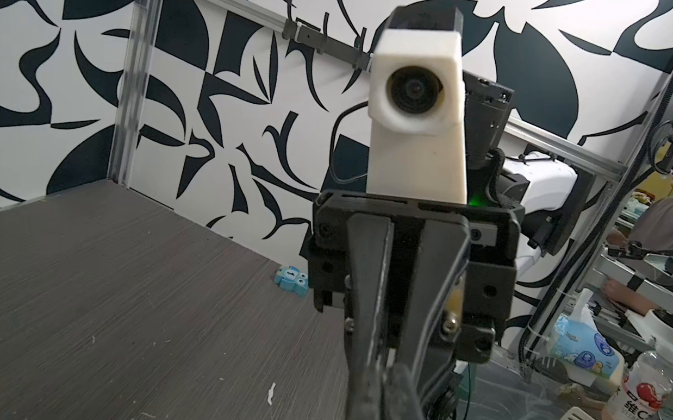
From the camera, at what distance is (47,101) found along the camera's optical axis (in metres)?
0.726

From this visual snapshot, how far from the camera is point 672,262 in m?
0.474

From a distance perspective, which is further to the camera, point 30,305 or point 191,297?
point 191,297

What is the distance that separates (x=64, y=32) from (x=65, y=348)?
0.512 metres

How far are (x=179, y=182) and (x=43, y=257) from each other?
321 mm

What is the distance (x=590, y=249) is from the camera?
2.202 ft

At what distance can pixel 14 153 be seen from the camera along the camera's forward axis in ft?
2.347

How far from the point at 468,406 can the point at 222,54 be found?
803mm

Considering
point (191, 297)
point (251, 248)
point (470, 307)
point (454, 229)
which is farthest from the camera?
point (251, 248)

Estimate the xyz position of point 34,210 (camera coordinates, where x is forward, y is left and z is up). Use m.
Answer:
(0.734, 0.536, 0.005)

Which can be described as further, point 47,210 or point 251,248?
point 251,248

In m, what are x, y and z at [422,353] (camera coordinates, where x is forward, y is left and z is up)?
(0.121, -0.029, -0.044)

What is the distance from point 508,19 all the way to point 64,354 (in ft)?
2.723

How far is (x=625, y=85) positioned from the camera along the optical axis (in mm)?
596

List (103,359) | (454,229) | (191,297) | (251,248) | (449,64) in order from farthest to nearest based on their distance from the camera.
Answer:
(251,248) > (191,297) > (103,359) > (454,229) > (449,64)

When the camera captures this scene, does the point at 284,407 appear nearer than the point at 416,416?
No

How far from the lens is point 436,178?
16.6 cm

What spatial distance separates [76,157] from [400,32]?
90.0 cm

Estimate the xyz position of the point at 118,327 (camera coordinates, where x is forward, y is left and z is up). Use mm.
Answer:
(576, 303, -153)

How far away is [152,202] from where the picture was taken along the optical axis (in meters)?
0.872

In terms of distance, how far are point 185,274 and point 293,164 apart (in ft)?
0.972

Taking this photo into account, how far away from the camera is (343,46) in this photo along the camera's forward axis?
691 mm

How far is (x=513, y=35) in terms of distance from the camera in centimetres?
62.5
